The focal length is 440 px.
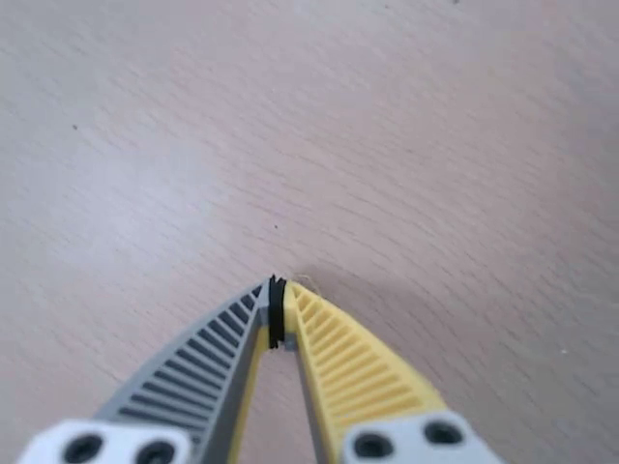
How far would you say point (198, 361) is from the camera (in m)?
0.092

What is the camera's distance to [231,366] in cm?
9.1

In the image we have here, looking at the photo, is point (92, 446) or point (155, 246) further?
point (155, 246)

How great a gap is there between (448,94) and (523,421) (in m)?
0.096

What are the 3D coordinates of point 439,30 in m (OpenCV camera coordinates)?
(0.038, -0.053, 0.120)

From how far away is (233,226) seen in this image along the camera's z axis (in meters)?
0.131

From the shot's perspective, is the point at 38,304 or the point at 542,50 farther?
the point at 38,304

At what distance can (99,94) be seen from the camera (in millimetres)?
131

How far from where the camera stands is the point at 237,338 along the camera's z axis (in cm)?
10.0

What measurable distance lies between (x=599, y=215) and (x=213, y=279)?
11.1cm

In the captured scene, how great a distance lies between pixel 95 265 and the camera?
13.7 centimetres

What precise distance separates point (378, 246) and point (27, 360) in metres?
0.118

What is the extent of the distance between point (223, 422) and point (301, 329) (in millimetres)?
30

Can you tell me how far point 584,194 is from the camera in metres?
0.120

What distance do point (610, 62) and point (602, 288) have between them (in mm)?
61

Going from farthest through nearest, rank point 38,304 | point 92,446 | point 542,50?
point 38,304 → point 542,50 → point 92,446

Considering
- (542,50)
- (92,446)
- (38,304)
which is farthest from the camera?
(38,304)

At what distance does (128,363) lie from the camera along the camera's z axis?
0.140 meters

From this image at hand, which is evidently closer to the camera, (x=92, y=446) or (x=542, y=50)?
(x=92, y=446)

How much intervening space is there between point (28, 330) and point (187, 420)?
0.093 metres

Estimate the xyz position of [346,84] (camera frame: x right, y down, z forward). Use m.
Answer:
(0.013, -0.040, 0.124)

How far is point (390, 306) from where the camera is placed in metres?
0.129

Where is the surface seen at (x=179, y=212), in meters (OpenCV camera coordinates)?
(-0.036, -0.004, 0.132)
